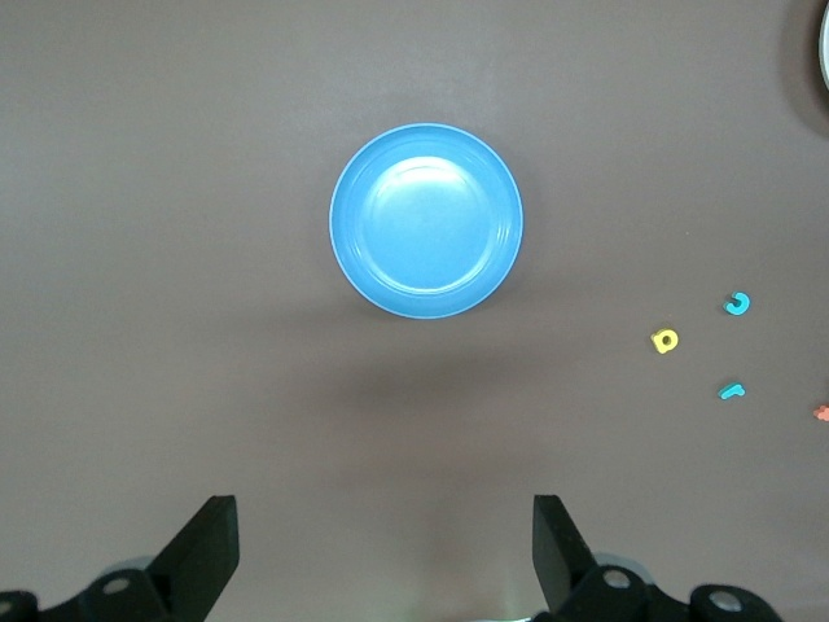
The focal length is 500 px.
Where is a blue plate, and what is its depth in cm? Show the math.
Pixel: (428, 220)
Opposite edges: (426, 123), (426, 318)
Apparent size = 318 - 123 = 195 px
Physical size ~ 19.8 cm
Depth = focal length * physical size / apparent size = 500 * 19.8 / 195 = 50.8 cm
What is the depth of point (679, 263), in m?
0.547
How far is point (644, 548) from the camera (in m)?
0.633
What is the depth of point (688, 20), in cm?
48.8
